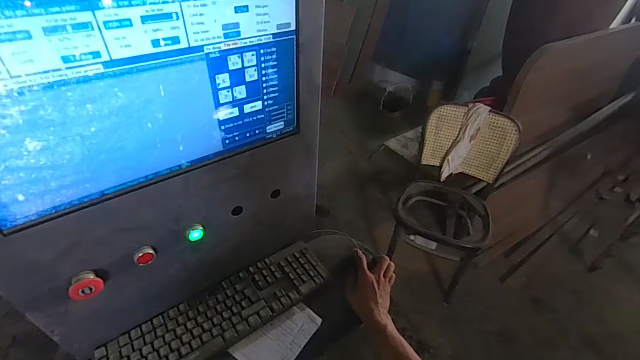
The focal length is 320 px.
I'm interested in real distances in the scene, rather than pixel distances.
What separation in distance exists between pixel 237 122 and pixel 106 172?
183 millimetres

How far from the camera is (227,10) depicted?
38.7cm

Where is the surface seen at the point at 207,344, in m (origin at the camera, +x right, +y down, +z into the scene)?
(-0.198, 0.290, 0.562)

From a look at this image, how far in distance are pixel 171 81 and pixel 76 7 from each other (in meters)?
0.11

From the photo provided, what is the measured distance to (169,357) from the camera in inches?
21.32

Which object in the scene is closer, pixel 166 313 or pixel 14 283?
pixel 14 283

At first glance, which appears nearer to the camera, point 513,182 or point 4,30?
point 4,30

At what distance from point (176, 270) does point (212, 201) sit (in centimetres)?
15.1

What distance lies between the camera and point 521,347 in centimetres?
146.6

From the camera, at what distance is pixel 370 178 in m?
2.16

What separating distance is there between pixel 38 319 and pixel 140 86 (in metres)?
0.37

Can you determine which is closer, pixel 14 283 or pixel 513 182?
pixel 14 283

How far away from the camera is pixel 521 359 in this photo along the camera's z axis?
148.6cm

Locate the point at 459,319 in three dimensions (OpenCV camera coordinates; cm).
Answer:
(69.7, 69.7, 159.1)

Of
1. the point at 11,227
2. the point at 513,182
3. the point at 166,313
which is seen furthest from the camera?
the point at 513,182

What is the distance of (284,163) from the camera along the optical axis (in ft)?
1.93

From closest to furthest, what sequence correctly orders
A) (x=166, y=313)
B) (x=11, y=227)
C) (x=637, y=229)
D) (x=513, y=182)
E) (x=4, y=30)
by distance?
(x=4, y=30)
(x=11, y=227)
(x=166, y=313)
(x=637, y=229)
(x=513, y=182)

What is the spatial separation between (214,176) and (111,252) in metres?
0.18

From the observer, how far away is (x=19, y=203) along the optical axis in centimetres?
36.8

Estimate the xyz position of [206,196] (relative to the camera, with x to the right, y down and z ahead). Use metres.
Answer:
(-0.190, 0.027, 0.531)

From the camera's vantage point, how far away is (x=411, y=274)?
170.6cm

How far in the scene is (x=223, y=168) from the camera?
1.713 ft

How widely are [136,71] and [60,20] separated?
3.01 inches
